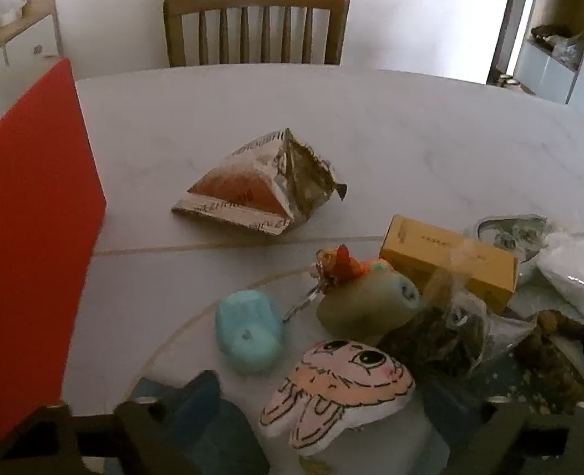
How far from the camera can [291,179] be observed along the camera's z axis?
22.1 centimetres

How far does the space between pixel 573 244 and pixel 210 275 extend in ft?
0.72

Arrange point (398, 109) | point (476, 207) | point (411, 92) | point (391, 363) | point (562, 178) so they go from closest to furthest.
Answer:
point (391, 363) → point (476, 207) → point (562, 178) → point (398, 109) → point (411, 92)

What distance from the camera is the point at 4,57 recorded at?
0.65m

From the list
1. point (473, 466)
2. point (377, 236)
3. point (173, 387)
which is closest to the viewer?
point (473, 466)

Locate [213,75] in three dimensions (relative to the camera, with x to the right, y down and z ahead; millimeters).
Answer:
(-87, -178, 426)

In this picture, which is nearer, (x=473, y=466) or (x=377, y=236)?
(x=473, y=466)

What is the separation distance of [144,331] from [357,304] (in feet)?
0.34

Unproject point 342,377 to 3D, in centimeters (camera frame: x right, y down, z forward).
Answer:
(1.8, 4.9, 14.1)

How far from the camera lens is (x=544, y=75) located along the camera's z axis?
221.9cm

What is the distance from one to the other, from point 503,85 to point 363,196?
2.71 m

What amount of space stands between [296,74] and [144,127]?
0.585 feet

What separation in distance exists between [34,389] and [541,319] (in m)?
0.25

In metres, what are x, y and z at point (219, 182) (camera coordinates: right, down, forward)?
(-0.042, -0.032, 0.235)

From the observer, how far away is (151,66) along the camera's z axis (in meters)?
1.04

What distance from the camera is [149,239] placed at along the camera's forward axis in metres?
0.24

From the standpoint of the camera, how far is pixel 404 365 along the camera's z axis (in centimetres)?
14.7

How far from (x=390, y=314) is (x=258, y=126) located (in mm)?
229

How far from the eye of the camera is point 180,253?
231 millimetres

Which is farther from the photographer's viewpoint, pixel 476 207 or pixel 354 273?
pixel 476 207

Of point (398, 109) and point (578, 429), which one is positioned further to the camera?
point (398, 109)

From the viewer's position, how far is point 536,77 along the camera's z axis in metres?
2.31

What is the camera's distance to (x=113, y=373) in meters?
0.17
